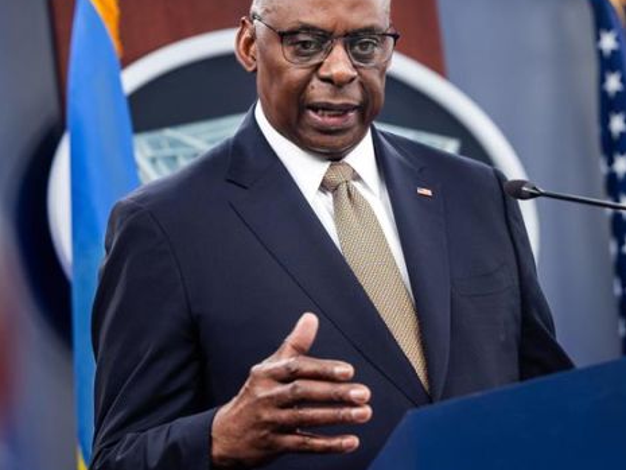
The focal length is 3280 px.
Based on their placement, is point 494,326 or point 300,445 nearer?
point 300,445

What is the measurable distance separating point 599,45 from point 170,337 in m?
6.72

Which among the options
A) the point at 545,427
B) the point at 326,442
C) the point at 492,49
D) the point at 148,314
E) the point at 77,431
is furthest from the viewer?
the point at 492,49

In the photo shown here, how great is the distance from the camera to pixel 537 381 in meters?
3.20

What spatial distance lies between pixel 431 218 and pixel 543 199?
6.16 meters

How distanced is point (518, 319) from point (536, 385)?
285 centimetres

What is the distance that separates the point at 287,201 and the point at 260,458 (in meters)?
1.30

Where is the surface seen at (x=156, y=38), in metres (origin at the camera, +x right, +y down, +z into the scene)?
(-0.54, -0.68, 11.33)

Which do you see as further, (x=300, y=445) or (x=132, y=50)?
(x=132, y=50)

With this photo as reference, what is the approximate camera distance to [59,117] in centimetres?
1082

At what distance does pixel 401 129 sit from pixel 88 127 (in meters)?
1.94

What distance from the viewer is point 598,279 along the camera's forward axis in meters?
12.4

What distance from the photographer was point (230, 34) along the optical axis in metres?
11.2

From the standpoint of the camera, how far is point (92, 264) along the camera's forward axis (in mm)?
9698

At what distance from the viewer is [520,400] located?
127 inches

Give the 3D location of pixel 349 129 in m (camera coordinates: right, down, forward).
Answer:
(0.07, -0.20, 6.23)

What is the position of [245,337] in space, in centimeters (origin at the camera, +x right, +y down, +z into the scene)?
(-11, 17, 558)

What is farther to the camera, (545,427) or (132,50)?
(132,50)

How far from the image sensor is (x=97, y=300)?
5.82 m

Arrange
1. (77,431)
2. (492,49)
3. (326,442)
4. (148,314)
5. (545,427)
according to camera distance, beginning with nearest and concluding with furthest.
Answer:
(545,427) < (326,442) < (148,314) < (77,431) < (492,49)

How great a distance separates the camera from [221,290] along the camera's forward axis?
5.68 metres

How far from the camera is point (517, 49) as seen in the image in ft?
41.0

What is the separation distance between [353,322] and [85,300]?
13.6ft
